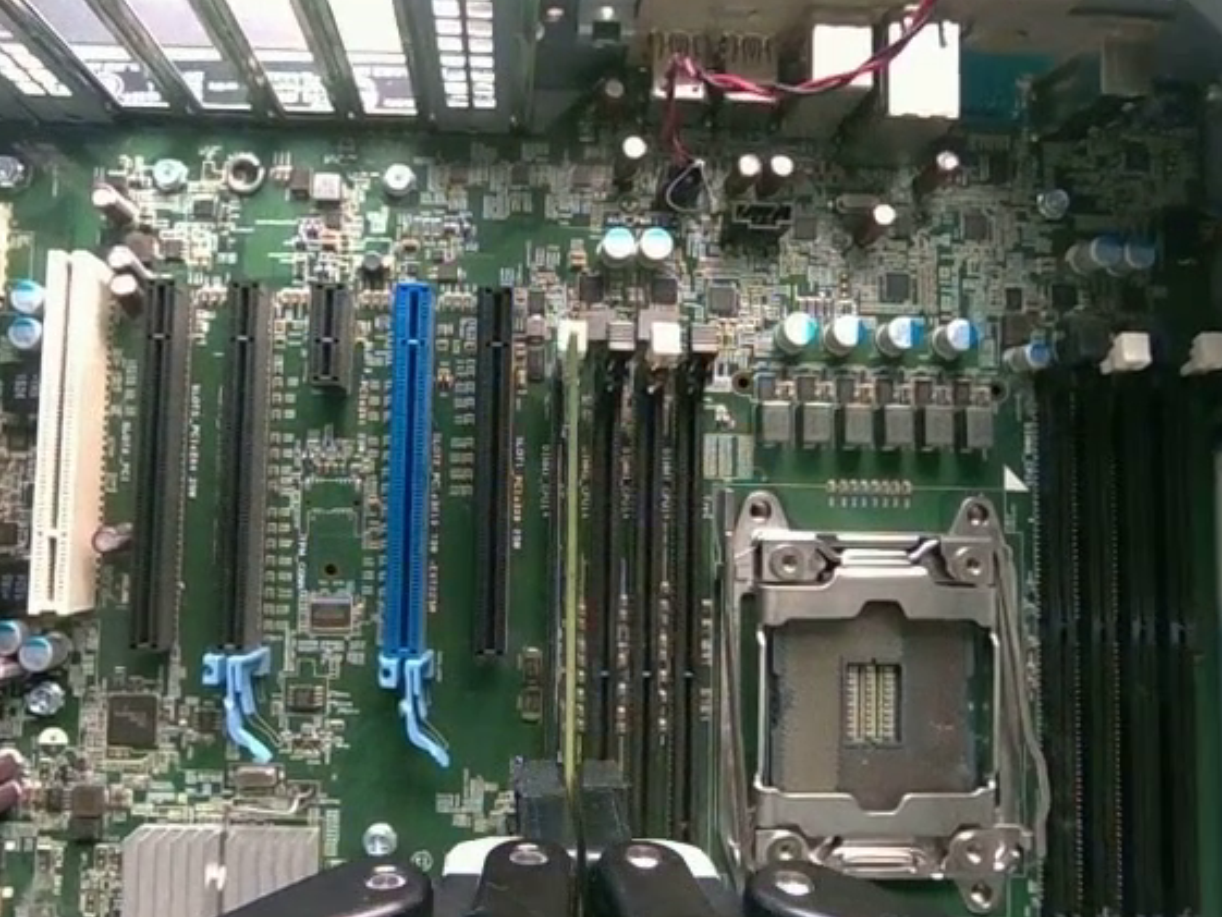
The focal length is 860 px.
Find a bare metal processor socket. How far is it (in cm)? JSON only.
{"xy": [876, 674], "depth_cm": 21.3}
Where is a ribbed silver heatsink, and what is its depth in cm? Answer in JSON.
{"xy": [214, 874], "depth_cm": 20.0}
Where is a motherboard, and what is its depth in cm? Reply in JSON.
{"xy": [334, 567], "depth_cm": 21.2}
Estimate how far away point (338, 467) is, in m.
0.21
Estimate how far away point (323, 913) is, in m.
0.08
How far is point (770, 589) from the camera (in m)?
0.21
